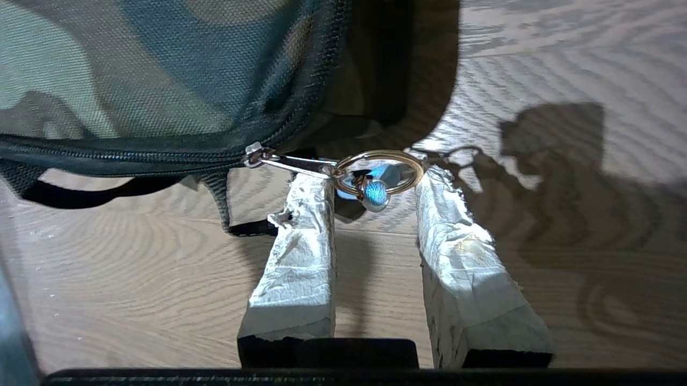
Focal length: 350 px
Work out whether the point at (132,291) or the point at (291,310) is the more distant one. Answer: point at (132,291)
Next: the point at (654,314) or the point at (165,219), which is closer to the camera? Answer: point at (654,314)
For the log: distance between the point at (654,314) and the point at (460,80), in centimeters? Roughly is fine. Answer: 21
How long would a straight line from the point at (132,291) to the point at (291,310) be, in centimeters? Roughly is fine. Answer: 40
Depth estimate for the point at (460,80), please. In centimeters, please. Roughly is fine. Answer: 25
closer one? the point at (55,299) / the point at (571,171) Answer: point at (571,171)
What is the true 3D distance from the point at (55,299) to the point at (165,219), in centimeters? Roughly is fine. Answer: 23
